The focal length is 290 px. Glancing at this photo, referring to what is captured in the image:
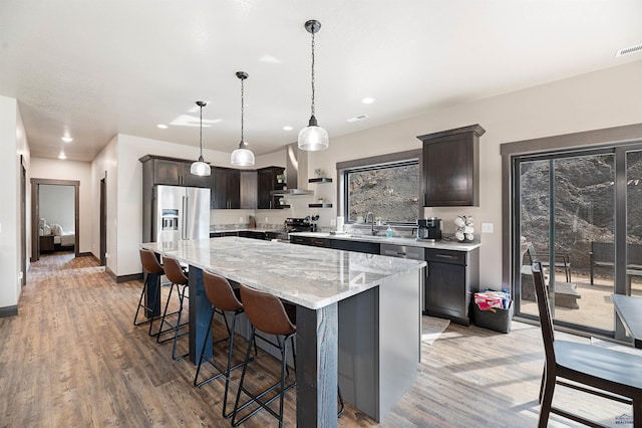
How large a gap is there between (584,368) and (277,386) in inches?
73.3

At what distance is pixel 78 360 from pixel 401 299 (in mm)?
2840

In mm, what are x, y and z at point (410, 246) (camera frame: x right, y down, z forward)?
(1122, 408, 3627)

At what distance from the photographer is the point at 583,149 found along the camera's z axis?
306cm

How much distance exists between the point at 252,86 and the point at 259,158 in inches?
157

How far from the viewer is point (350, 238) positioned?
425 centimetres

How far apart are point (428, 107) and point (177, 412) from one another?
13.5 feet

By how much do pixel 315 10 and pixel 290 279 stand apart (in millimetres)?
1849

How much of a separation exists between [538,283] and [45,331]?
4.60 meters

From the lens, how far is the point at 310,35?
7.64ft

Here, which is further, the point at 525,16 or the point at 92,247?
the point at 92,247

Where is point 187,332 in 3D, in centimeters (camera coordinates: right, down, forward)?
(-146, 128, 316)

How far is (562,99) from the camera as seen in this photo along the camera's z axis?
308 cm

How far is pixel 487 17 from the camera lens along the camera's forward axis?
6.91ft

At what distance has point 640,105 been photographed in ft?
8.86

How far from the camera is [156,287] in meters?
3.39

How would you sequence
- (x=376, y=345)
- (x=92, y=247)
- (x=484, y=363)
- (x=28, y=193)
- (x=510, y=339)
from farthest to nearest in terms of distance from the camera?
(x=92, y=247), (x=28, y=193), (x=510, y=339), (x=484, y=363), (x=376, y=345)

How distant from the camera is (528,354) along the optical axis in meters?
2.65

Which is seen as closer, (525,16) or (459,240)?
(525,16)

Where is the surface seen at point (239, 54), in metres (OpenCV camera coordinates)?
(-0.73, -1.42, 2.60)

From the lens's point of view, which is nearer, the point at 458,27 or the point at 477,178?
the point at 458,27

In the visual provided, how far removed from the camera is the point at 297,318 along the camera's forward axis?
4.86ft

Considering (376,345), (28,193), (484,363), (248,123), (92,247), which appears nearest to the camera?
(376,345)
